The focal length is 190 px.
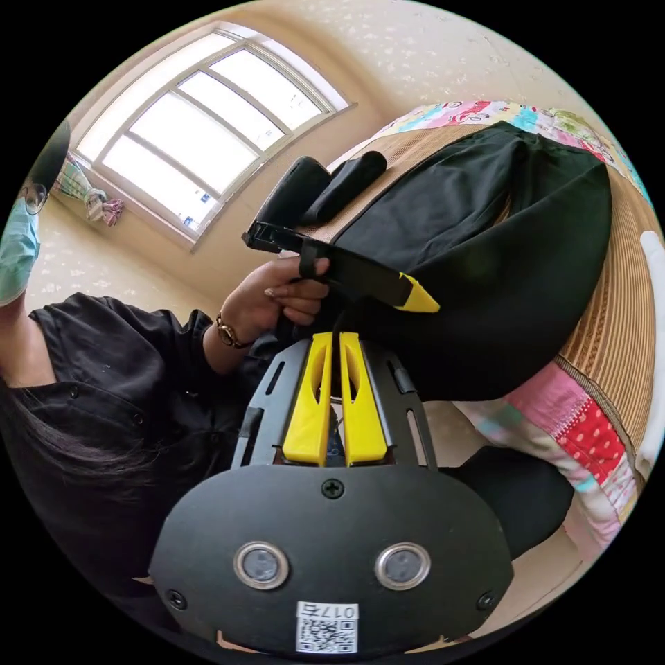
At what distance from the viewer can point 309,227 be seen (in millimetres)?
554
